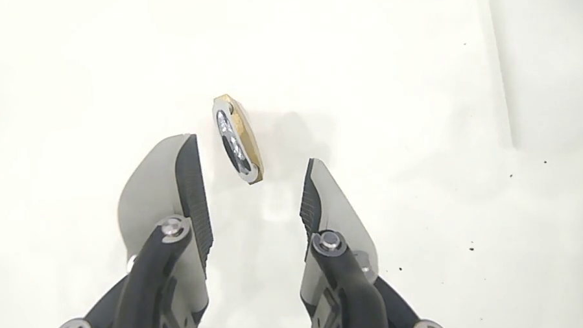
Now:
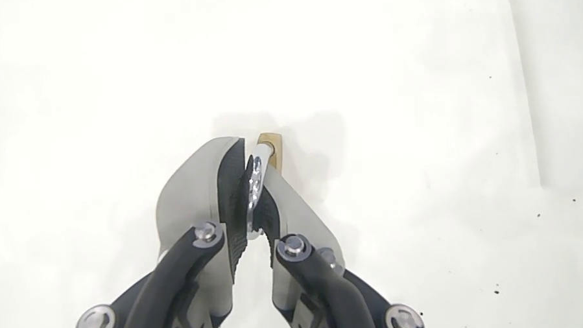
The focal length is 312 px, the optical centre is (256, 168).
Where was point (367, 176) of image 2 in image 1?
[350, 137]
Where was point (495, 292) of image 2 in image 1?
[470, 248]
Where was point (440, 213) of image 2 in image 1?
[418, 172]
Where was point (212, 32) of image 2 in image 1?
[208, 1]
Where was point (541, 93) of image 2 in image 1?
[513, 60]
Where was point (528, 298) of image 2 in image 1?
[502, 256]
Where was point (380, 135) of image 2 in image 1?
[363, 98]
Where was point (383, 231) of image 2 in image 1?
[365, 188]
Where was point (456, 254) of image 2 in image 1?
[433, 212]
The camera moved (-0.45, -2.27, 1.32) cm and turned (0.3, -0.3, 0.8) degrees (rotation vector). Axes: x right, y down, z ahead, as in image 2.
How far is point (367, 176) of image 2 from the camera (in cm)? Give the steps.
Same point in image 1: (350, 137)
Lens distortion: small
With the camera's turn undone = (350, 137) rotated by (-0.3, 0.3, -0.8) degrees = (351, 137)
Parallax in y = 137 - 176 = -39 px
Pixels from centre = 137 - 168 = -31 px
Depth = (focal length * move down - pixels from centre * move ahead) / parallax = (312 * (-2.27) - (-31) * 1.32) / (-39) = (-708.24 - (-40.92)) / (-39) = -667.32 / (-39) = 17.1 cm
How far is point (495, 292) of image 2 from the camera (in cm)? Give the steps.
Same point in image 1: (470, 248)
Lens distortion: too large to triangulate
Estimated depth: about 17.4 cm
